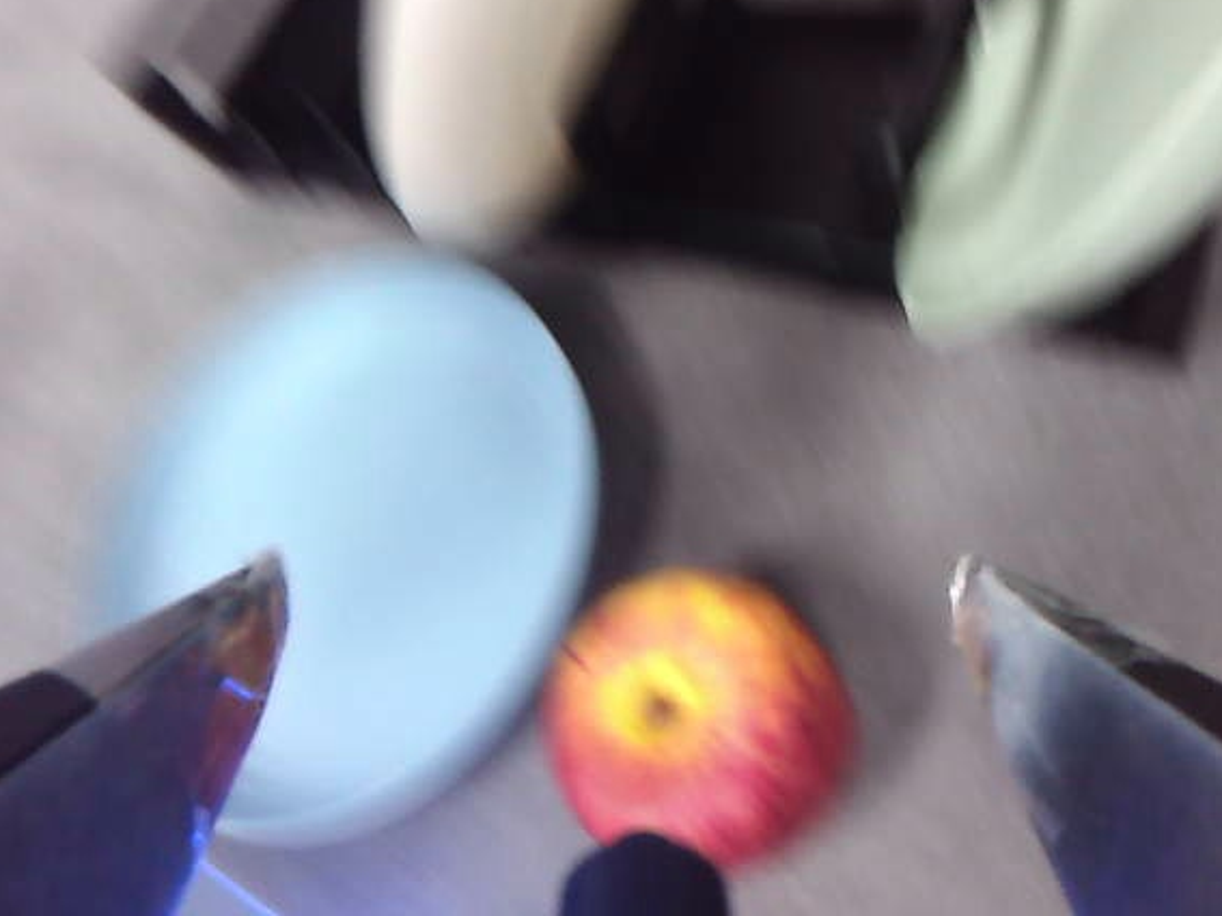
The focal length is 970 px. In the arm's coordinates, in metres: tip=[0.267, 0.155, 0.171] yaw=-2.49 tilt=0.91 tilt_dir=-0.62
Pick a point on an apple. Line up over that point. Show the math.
Apple: at (701, 720)
Where the gripper would land: (779, 712)
Gap right in the image ≈ -0.018 m
Gap up in the image ≈ -0.001 m
Image right, in the arm's axes = (cos(yaw), sin(yaw)) = (cos(-2.49), sin(-2.49)) = (-0.795, -0.606)
Image up, in the arm's axes = (-sin(yaw), cos(yaw)) = (0.606, -0.795)
Move = gap right × image right + gap up × image up = -0.018 × (-0.795, -0.606) + (-0.001) × (0.606, -0.795) = (0.014, 0.012) m
Goal = tip + move = (0.267, 0.155) + (0.014, 0.012) = (0.281, 0.167) m
Distance to move = √(0.014² + 0.012²) = 0.018 m
Already lined up (within 0.02 m)? 0.018 < 0.02, so yes
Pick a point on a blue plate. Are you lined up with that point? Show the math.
Blue plate: at (384, 429)
Where the gripper would land: (779, 712)
Gap right in the image ≈ -0.150 m
Gap up in the image ≈ 0.116 m
Image right, in the arm's axes = (cos(yaw), sin(yaw)) = (cos(-2.49), sin(-2.49)) = (-0.795, -0.606)
Image up, in the arm's axes = (-sin(yaw), cos(yaw)) = (0.606, -0.795)
Move = gap right × image right + gap up × image up = -0.150 × (-0.795, -0.606) + 0.116 × (0.606, -0.795) = (0.190, -0.001) m
Goal = tip + move = (0.267, 0.155) + (0.190, -0.001) = (0.457, 0.154) m
Distance to move = √(0.190² + (-0.001)²) = 0.190 m
Lined up (within 0.02 m)? 0.190 ≥ 0.02, so no
